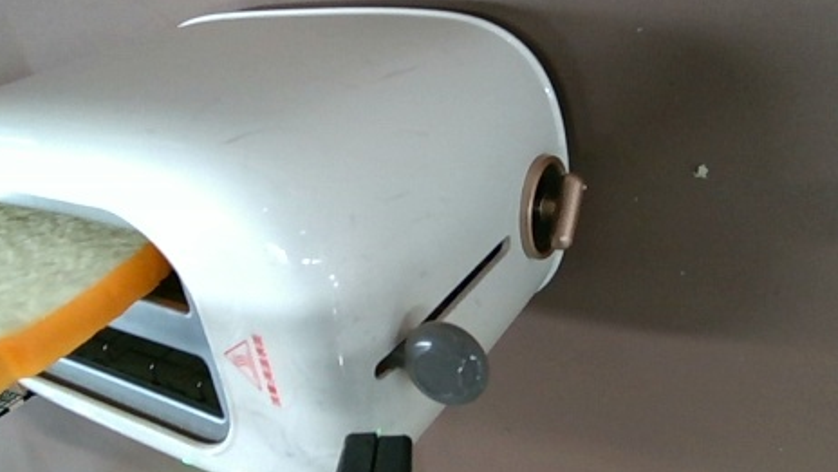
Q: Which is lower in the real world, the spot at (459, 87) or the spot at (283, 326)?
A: The spot at (459, 87) is lower.
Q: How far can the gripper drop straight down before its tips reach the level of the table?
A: The tips are 17.5 centimetres up.
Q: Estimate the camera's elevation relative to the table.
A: The camera is at 26.2 centimetres.
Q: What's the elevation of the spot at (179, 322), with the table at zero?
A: Its height is 15.6 centimetres.
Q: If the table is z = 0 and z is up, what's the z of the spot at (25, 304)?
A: Its height is 18.3 centimetres.
